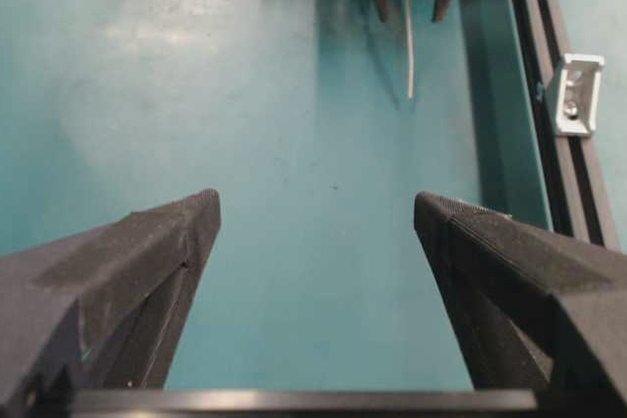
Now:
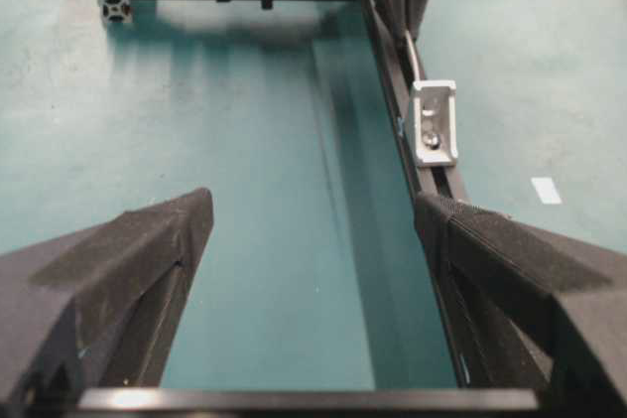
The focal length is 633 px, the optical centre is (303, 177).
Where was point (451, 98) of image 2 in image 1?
[598, 73]
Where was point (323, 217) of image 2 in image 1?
[453, 168]
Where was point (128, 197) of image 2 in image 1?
[277, 128]
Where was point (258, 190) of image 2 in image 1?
[394, 134]
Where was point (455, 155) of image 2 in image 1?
[593, 127]
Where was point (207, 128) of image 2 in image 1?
[349, 69]
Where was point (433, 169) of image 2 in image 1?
[569, 138]
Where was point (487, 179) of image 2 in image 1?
[612, 147]
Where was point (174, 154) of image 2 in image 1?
[317, 91]
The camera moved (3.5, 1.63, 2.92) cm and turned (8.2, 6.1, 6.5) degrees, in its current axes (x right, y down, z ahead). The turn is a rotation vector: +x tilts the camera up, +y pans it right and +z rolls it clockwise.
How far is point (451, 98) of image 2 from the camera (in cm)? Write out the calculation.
In image 1: (598, 73)
Lens distortion: small
Corrected for the turn = (598, 73) rotated by (-8.2, -6.1, -6.5) degrees = (508, 140)
Parallax in x = 508 - 451 = 57 px
Pixels from centre = 508 - 303 = 205 px
Depth = (focal length · move right - pixels from centre · move ahead) / parallax = (633 · 3.5 - 205 · 2.92) / 57 = (2215.5 - 598.6) / 57 = 1616.9 / 57 = 28.4 cm
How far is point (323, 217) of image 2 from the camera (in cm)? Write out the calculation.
In image 1: (453, 168)
Lens distortion: small
Corrected for the turn = (453, 168) rotated by (-8.2, -6.1, -6.5) degrees = (387, 245)
Parallax in x = 387 - 323 = 64 px
Pixels from centre = 387 - 303 = 84 px
Depth = (focal length · move right - pixels from centre · move ahead) / parallax = (633 · 3.5 - 84 · 2.92) / 64 = (2215.5 - 245.28) / 64 = 1970.22 / 64 = 30.8 cm
